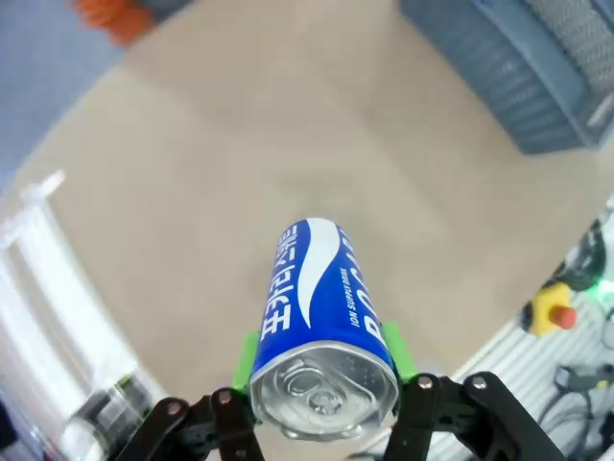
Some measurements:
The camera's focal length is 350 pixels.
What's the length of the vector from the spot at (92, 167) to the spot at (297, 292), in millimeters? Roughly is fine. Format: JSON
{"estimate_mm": 374}
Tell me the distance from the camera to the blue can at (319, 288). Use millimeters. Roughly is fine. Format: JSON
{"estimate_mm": 136}
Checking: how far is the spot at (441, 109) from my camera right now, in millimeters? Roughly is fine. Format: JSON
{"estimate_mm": 381}
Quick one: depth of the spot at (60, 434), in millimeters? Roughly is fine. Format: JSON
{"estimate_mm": 380}
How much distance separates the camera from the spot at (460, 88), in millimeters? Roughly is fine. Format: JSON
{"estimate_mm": 381}
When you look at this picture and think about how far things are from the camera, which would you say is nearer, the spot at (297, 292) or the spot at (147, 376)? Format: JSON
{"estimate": "spot at (297, 292)"}
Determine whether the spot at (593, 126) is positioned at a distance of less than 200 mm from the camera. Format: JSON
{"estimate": false}
